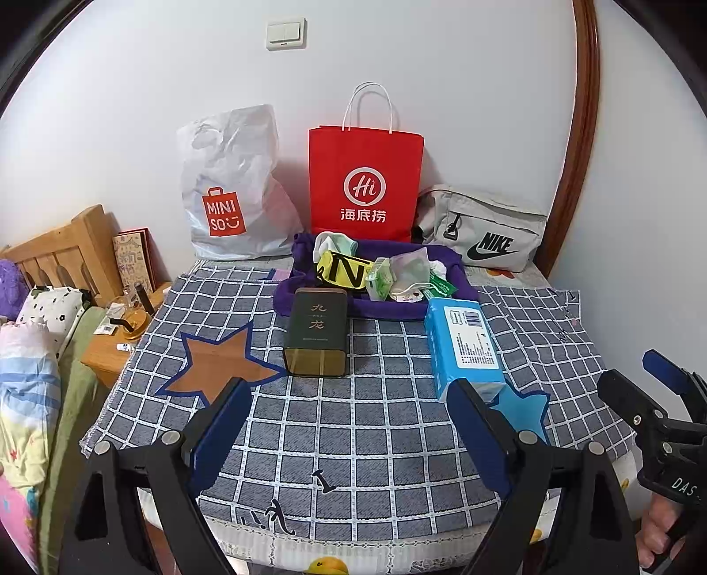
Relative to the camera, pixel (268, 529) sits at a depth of 20cm.
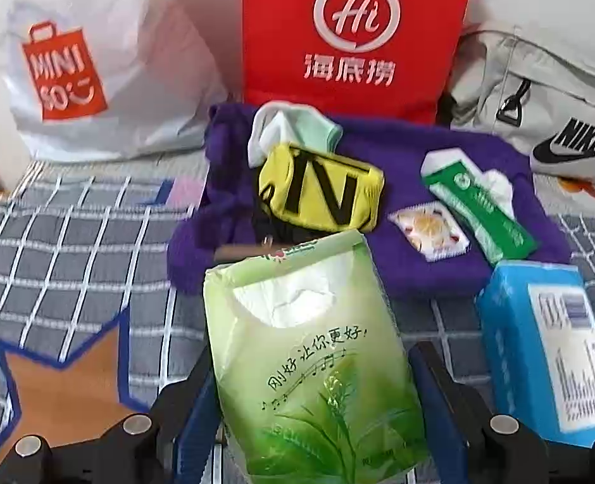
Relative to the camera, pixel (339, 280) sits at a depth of 11cm.
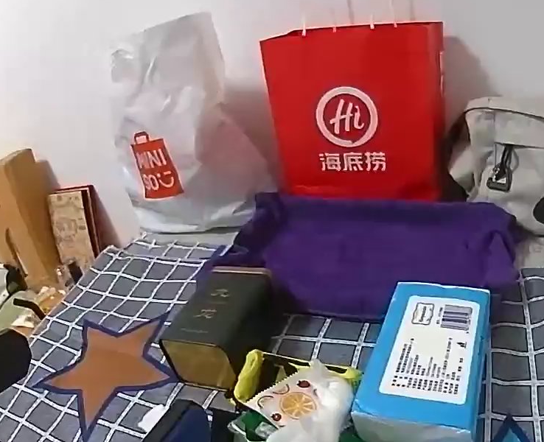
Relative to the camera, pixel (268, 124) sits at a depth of 78cm.
